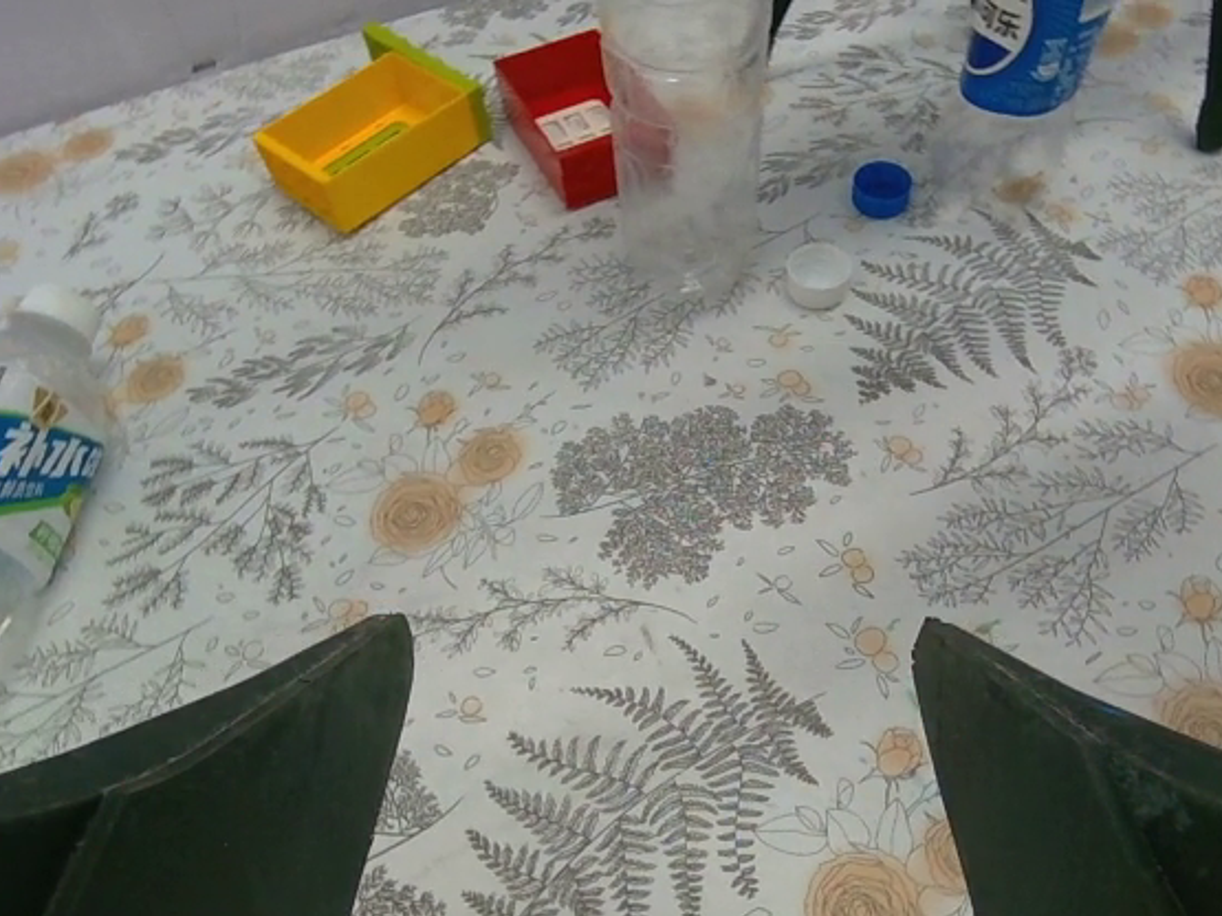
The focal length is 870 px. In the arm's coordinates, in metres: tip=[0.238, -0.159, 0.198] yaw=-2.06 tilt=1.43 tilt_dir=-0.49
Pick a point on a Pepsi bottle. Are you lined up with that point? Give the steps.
Pepsi bottle: pixel (1029, 40)
Spot straight below the gripper: (676, 853)
Error right in the image ≈ 0.148 m
Error up in the image ≈ 0.301 m
Image right, in the arm's axes = (cos(yaw), sin(yaw)) = (cos(-2.06), sin(-2.06)) = (-0.470, -0.883)
Image up, in the arm's axes = (-sin(yaw), cos(yaw)) = (0.883, -0.470)
Move = error right * image right + error up * image up = 0.148 * (-0.470, -0.883) + 0.301 * (0.883, -0.470) = (0.196, -0.272) m
Target = tip + move = (0.238, -0.159) + (0.196, -0.272) = (0.434, -0.431) m
Length of the move = sqrt(0.196^2 + (-0.272)^2) = 0.335 m
Lined up (within 0.02 m)? 0.335 >= 0.02, so no
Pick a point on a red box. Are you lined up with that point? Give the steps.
Red box: pixel (562, 111)
Spot straight below the gripper: (676, 853)
Error right in the image ≈ -0.068 m
Error up in the image ≈ 0.408 m
Image right, in the arm's axes = (cos(yaw), sin(yaw)) = (cos(-2.06), sin(-2.06)) = (-0.470, -0.883)
Image up, in the arm's axes = (-sin(yaw), cos(yaw)) = (0.883, -0.470)
Move = error right * image right + error up * image up = -0.068 * (-0.470, -0.883) + 0.408 * (0.883, -0.470) = (0.392, -0.132) m
Target = tip + move = (0.238, -0.159) + (0.392, -0.132) = (0.630, -0.291) m
Length of the move = sqrt(0.392^2 + (-0.132)^2) = 0.414 m
Lined up (within 0.02 m)? 0.414 >= 0.02, so no
